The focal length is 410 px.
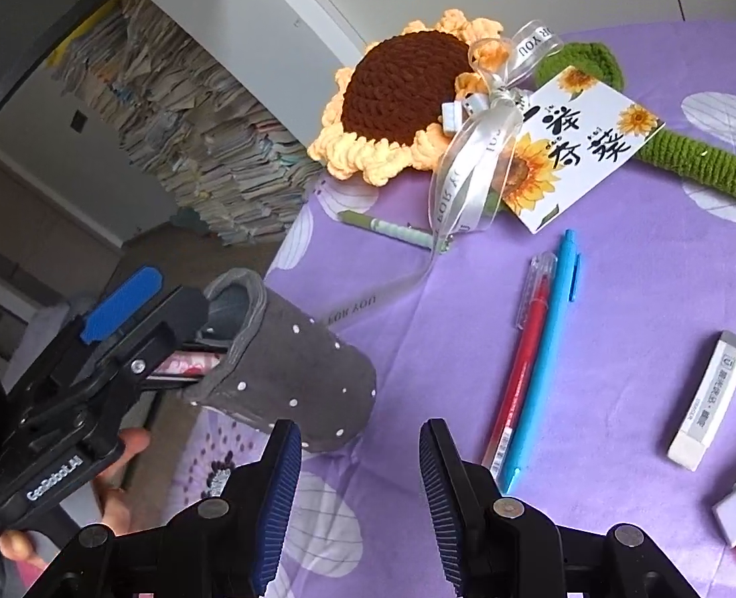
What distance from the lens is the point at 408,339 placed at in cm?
24.7

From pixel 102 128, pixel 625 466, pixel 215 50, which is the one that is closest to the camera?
pixel 625 466

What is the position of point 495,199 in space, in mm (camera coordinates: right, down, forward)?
(75, -59, 231)

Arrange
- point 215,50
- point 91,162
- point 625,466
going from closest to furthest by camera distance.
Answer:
point 625,466
point 215,50
point 91,162

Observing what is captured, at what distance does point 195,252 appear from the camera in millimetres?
2011

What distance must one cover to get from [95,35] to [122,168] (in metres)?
1.413

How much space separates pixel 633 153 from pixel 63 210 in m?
4.115

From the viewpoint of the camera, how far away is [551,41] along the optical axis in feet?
0.782

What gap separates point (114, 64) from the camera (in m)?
0.979

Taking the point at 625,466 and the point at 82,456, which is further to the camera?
the point at 625,466

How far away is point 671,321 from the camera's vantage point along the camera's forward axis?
0.157m

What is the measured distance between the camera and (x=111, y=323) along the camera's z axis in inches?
8.03

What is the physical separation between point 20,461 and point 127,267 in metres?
3.409

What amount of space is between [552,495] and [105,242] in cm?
408.6

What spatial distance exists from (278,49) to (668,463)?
76.9 cm

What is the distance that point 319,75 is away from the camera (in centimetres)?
66.1

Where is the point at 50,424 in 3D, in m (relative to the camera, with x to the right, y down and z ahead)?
(-0.115, 0.044, 0.112)

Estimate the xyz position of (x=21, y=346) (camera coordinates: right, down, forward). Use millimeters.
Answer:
(-1730, 206, 1511)

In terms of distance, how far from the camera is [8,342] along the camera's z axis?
2675 mm

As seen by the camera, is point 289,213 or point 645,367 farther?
point 289,213

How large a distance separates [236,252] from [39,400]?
1.612 metres

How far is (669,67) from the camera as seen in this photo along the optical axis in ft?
0.733
